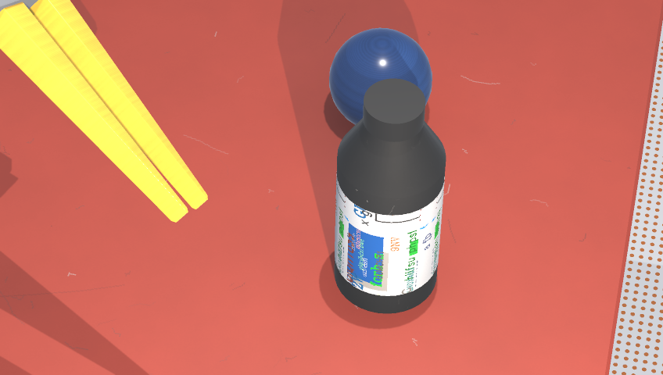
Query: how far away is the bottle at 388,201 from the camera in this shot
Reply in plain English.
Result: About 1.15 meters from the camera.
Query: Can you measure the ball at 374,66 to the bottle at 388,201? Reply in plain English.
Result: They're about 0.13 meters apart.
Query: is the spot at 415,201 further away than 2 meters from cam
Answer yes or no.
Result: no
